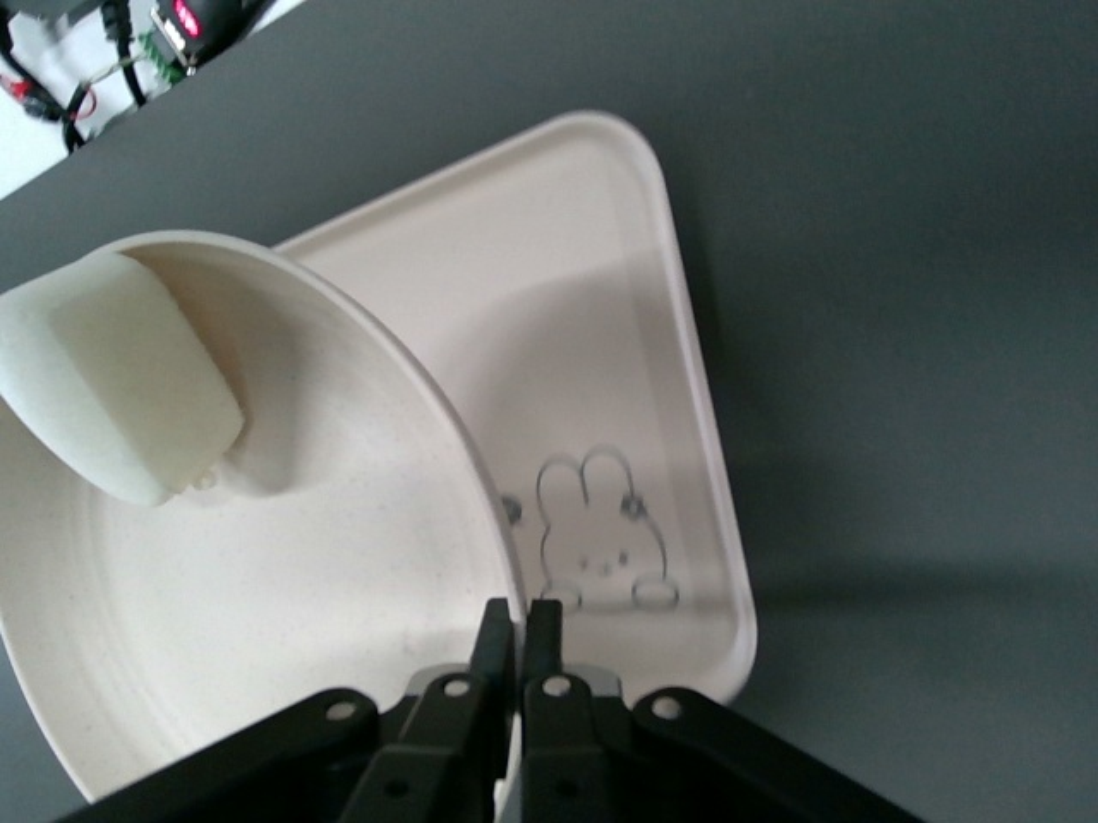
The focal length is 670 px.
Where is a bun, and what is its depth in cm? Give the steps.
Pixel: (112, 386)
Edge pixels: (42, 278), (179, 490)
Apparent size = sqrt((179 - 42)^2 + (490 - 278)^2) = 252 px
Physical size ≈ 6.3 cm
Depth = focal length * physical size / apparent size = 670 * 6.3 / 252 = 16.8 cm
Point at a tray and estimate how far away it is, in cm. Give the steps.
Pixel: (584, 343)
Edge pixels: (445, 171), (754, 612)
Apparent size = sqrt((754 - 445)^2 + (612 - 171)^2) = 538 px
Physical size ≈ 20.7 cm
Depth = focal length * physical size / apparent size = 670 * 20.7 / 538 = 25.8 cm
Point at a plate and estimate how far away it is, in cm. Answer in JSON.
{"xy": [258, 652], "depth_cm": 21.6}
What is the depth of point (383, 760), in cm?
9.4
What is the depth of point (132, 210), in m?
0.38
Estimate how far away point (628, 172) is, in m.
0.24
